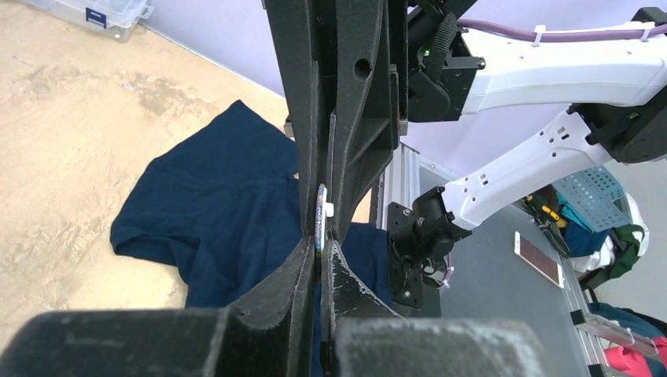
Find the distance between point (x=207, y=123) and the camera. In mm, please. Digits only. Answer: 560
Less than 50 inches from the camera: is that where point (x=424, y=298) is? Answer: Yes
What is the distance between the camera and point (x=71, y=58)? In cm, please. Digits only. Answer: 50.3
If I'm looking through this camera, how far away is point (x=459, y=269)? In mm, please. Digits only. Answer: 659
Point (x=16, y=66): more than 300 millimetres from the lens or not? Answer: Yes
